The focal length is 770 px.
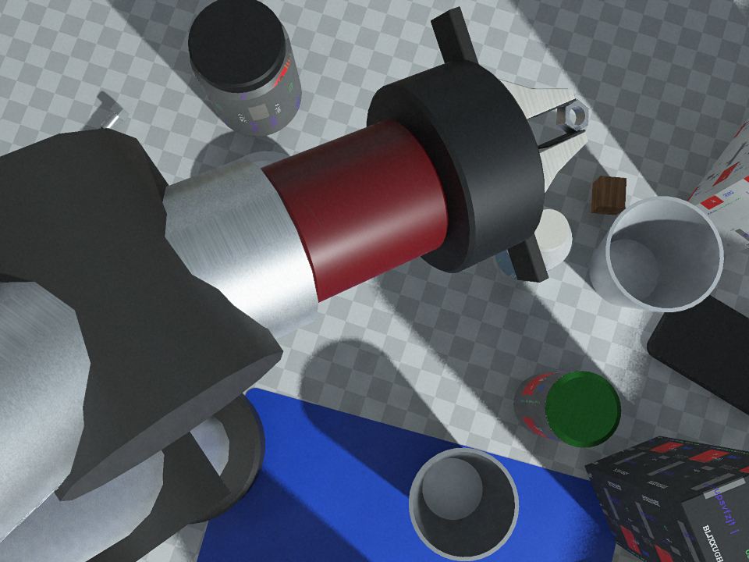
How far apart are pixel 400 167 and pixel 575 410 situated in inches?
11.93

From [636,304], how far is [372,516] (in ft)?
0.917

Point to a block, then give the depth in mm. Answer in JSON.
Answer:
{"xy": [608, 195], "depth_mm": 663}

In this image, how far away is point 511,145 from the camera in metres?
0.293

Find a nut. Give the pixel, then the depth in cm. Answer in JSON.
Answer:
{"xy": [580, 117], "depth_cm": 35.4}

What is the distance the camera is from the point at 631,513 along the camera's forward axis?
22.22 inches

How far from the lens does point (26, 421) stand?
8.55 inches

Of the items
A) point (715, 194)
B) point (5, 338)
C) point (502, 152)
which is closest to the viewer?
point (5, 338)

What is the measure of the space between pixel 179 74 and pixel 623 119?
40.9 centimetres

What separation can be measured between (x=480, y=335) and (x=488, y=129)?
400 mm

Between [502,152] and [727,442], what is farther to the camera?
[727,442]

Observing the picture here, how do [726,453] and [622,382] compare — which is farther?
[622,382]

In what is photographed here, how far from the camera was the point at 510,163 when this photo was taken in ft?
0.962

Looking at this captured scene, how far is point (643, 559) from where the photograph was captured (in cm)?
58.1

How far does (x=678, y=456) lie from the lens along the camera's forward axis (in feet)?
1.846

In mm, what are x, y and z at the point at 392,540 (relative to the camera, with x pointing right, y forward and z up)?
(16, 649, -220)

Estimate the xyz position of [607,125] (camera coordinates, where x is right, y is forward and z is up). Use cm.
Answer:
(21.2, 69.9, 14.2)

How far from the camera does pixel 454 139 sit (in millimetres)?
286

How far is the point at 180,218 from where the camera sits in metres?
0.265
